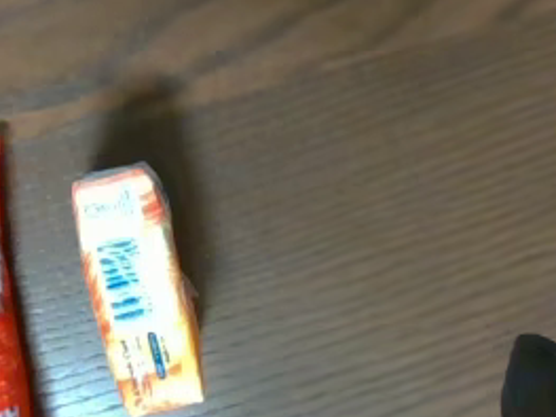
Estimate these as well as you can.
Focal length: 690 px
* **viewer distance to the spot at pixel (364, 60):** 26 centimetres
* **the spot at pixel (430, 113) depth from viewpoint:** 27 centimetres
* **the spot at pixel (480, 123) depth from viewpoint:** 27 centimetres
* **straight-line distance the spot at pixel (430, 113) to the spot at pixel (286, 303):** 9 centimetres
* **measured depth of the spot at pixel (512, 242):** 28 centimetres
